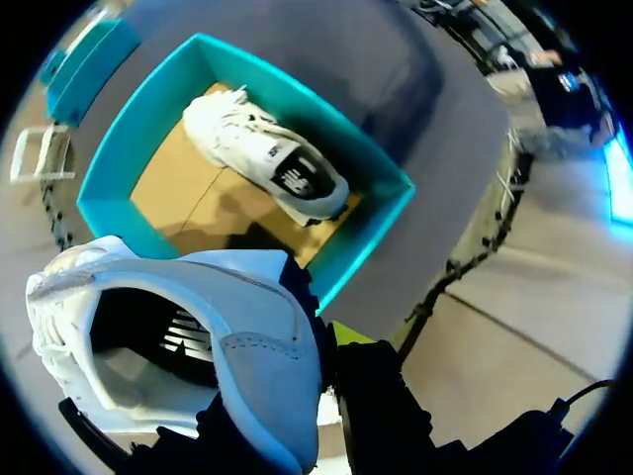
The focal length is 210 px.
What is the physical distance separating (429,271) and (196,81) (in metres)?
0.57

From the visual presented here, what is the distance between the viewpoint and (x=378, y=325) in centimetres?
39.1

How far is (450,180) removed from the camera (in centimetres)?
36.8

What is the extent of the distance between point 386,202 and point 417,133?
0.23 m

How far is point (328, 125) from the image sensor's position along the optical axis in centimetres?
21.3

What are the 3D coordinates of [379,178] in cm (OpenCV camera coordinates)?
(8.0, -7.9, 24.5)

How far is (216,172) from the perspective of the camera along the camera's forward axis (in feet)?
1.00

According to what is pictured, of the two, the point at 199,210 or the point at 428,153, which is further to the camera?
the point at 428,153

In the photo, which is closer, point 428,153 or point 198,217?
point 198,217

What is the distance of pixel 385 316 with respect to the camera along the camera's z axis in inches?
15.37

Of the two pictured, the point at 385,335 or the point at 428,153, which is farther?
the point at 385,335

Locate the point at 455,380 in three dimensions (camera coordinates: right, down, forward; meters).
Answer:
(0.741, 0.729, 0.733)

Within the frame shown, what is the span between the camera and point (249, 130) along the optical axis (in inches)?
8.80

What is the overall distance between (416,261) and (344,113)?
12.37 inches

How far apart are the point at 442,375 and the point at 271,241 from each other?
120.1 cm

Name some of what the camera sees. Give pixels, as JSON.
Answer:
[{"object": "lifted shoe", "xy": [199, 346]}]

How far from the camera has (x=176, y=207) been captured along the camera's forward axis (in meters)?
0.30

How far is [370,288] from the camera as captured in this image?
375mm
